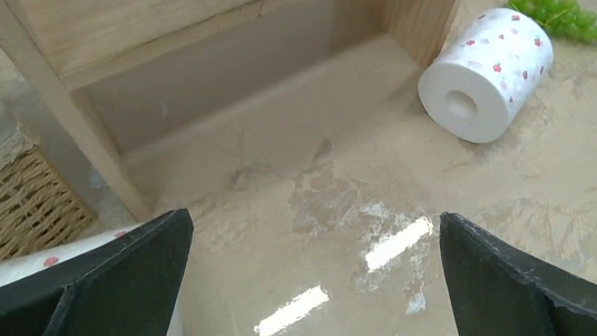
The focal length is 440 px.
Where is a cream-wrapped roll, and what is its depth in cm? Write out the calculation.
Location: (476, 87)
Edges: (439, 126), (538, 27)
Size in the image = √((538 - 439)² + (126 - 27)²) = 140 px
True size ≈ 15.3 cm
Distance from the camera = focal length · true size / size in the image = 440 · 15.3 / 140 = 48.1 cm
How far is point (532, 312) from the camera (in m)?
0.081
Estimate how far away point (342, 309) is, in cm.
40.6
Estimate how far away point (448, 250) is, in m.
0.137
